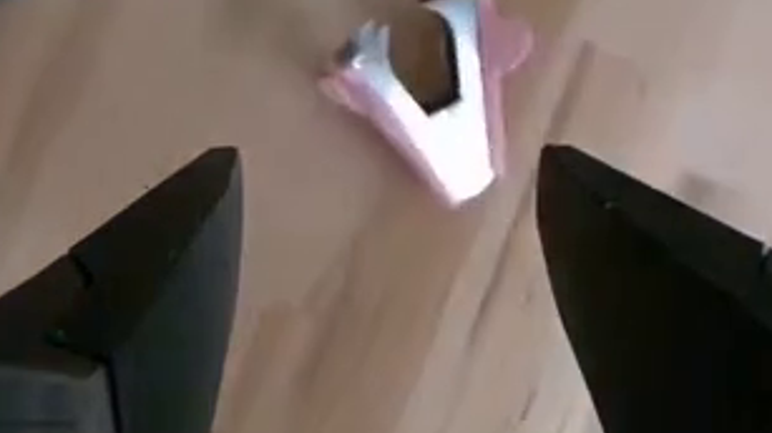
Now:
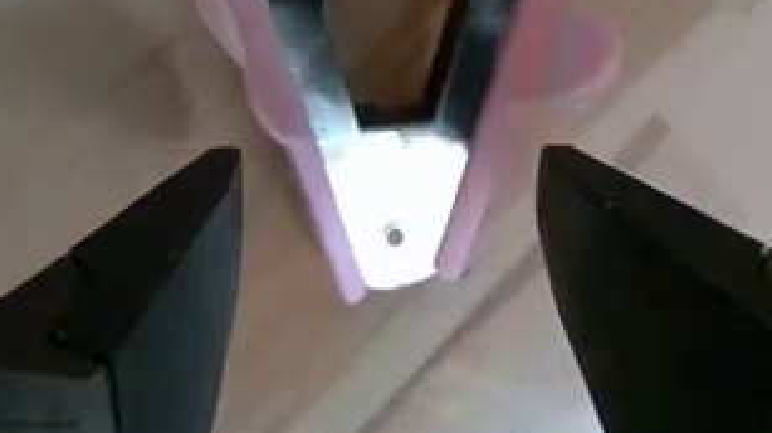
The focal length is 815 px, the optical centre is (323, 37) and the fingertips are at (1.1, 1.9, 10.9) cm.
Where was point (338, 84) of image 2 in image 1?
[408, 98]
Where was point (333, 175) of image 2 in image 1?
[424, 143]
